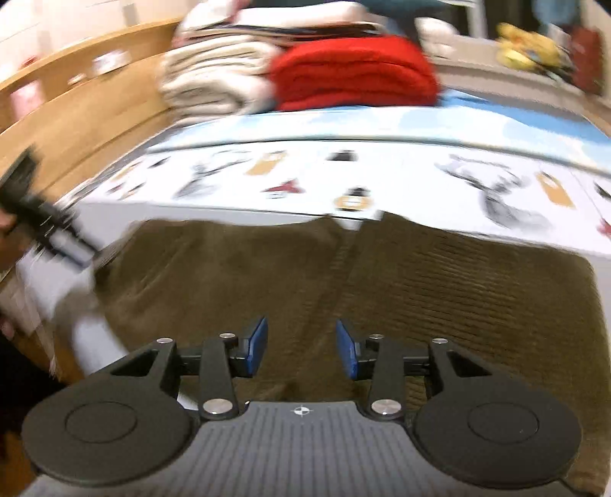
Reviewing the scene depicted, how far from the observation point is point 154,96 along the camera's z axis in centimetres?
106.5

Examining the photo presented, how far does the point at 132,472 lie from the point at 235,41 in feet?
3.96

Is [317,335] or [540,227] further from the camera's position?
[540,227]

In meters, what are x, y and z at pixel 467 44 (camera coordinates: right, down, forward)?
(1.129, -1.457, 1.309)

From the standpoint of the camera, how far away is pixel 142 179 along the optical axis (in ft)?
2.25

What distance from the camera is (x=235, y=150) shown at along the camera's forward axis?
0.69 metres

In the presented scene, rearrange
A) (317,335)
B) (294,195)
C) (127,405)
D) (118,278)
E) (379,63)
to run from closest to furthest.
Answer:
1. (127,405)
2. (317,335)
3. (118,278)
4. (294,195)
5. (379,63)

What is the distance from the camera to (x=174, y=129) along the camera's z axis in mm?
1067

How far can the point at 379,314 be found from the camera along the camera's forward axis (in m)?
0.24

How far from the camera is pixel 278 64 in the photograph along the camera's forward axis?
813mm

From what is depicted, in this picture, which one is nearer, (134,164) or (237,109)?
(134,164)

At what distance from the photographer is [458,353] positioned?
7.9 cm

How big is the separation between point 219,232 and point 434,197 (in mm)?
320

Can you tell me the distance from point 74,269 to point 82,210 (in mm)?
344

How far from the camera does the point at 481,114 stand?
0.65m

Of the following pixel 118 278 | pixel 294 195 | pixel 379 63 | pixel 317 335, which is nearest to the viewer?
pixel 317 335

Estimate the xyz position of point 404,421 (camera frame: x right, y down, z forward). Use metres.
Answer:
(0.022, 0.036, 0.053)

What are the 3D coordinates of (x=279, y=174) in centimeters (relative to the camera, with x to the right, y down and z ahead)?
(-4.7, -15.5, 53.1)

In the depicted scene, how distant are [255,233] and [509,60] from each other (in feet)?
4.51

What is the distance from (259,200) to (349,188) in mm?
150

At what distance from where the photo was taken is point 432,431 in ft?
0.15

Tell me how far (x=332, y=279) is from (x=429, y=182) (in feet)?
0.91

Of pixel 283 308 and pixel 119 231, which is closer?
pixel 283 308
